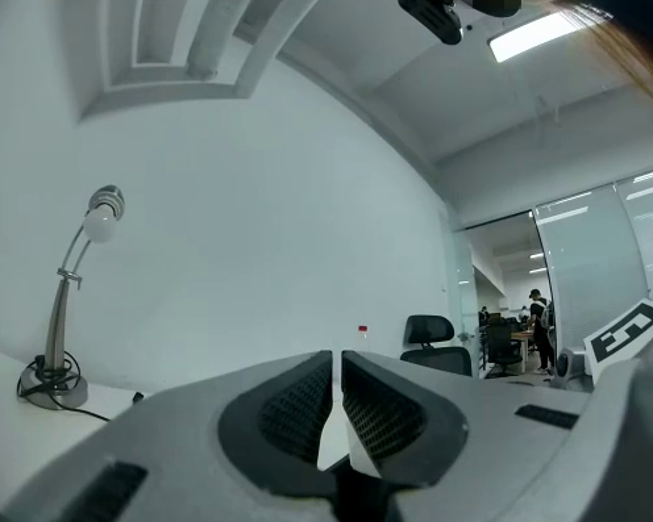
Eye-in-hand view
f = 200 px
Query: Quick one: depth of the spot at pixel (395, 189) in m? Leave out the unit.
Result: 1.406
Query: Could you check if the spot at pixel (493, 195) is closer to the camera than 1 metre?
Result: No.
Query: From where this photo was taken, how far away is the spot at pixel (303, 416) in m? Leave out the unit.
Result: 0.074
Query: Is the spot at pixel (450, 107) more in the foreground than the spot at pixel (313, 346)?
Result: No.
Query: What's the camera's distance to the spot at pixel (271, 313) in m? Leave out the unit.
Result: 0.656
Query: Give me the depth of the spot at pixel (357, 367). (Unit: m) Leave out the unit.
Result: 0.086
Query: Estimate the distance that separates the spot at pixel (493, 195) and the spot at pixel (271, 313). (Unit: m) Leave out the unit.
Result: 3.143
Query: how far between the spot at pixel (313, 346) and the spot at pixel (357, 367)
(Unit: m) Leave out the unit.
Result: 0.706
